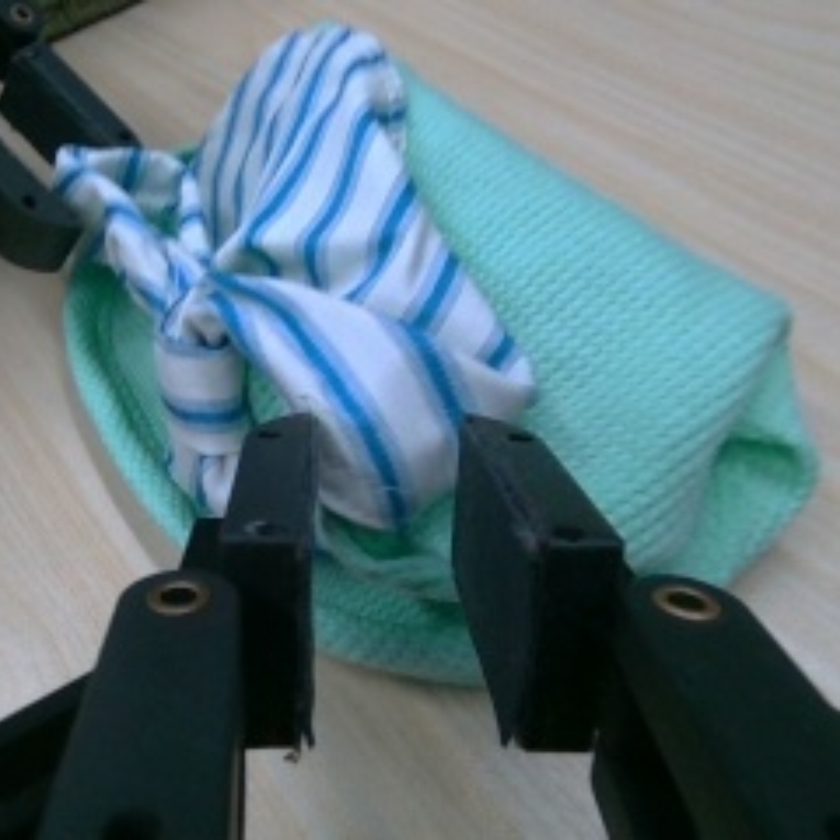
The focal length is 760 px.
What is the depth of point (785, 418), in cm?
13.1
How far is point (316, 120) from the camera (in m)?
0.157
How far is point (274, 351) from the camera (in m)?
0.113
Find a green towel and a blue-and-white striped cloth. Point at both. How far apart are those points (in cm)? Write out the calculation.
Green towel: at (663, 414), depth ≈ 12.4 cm
Blue-and-white striped cloth: at (267, 239), depth ≈ 14.3 cm
Difference in the image plane ≈ 7.4 cm
Depth difference = 14.3 - 12.4 = 1.9 cm
Total distance = √(difference in the image plane² + depth difference²) = √(7.4² + 1.9²) = 7.6 cm
